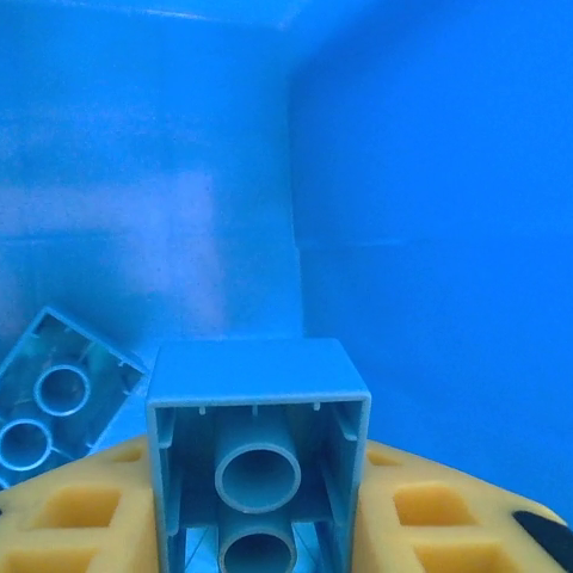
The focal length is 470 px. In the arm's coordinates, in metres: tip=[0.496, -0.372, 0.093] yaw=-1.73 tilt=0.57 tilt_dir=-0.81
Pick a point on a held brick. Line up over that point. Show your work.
Held brick: pixel (258, 394)
Spot straight below the gripper: (254, 463)
Gap right in the picture ≈ -0.009 m
Gap up in the picture ≈ 0.021 m
Picture right, in the arm's axes = (cos(yaw), sin(yaw)) = (cos(-1.73), sin(-1.73)) = (-0.159, -0.987)
Picture up, in the arm's axes = (-sin(yaw), cos(yaw)) = (0.987, -0.159)
Move = gap right × picture right + gap up × picture up = -0.009 × (-0.159, -0.987) + 0.021 × (0.987, -0.159) = (0.022, 0.006) m
Goal = tip + move = (0.496, -0.372) + (0.022, 0.006) = (0.518, -0.366) m
Length of the move = √(0.022² + 0.006²) = 0.023 m
Already lined up (within 0.02 m)? 0.023 ≥ 0.02, so no
